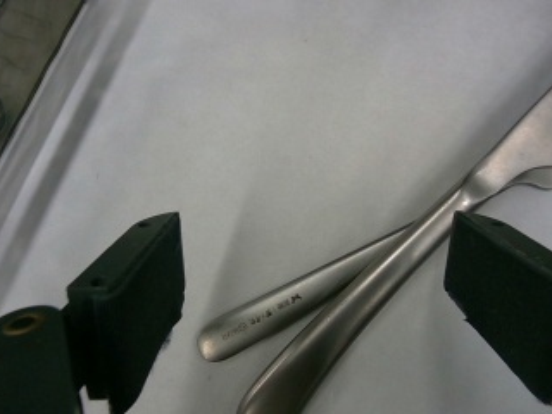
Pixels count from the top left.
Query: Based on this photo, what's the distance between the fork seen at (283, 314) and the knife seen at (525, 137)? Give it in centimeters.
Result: 10.3 centimeters
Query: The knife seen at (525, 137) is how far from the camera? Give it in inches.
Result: 4.9 inches
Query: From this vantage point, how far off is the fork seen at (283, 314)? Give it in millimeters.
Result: 128 millimeters
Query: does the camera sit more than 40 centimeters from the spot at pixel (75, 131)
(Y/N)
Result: N
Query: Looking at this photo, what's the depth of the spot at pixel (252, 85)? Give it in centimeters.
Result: 14.8 centimeters
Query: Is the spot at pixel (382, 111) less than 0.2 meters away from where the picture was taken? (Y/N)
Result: Y
